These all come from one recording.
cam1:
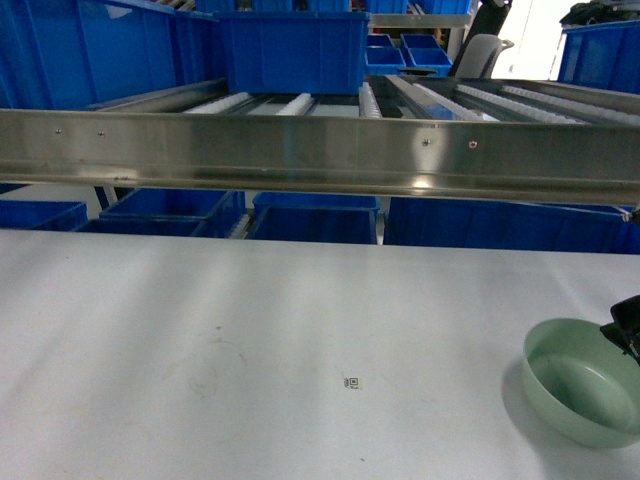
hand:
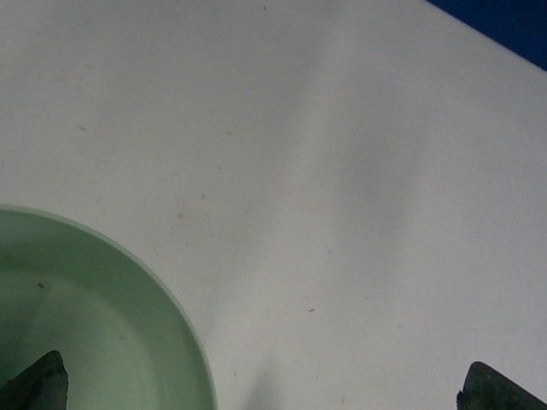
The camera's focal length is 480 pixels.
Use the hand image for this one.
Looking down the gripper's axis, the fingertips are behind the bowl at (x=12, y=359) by 1.5 in.
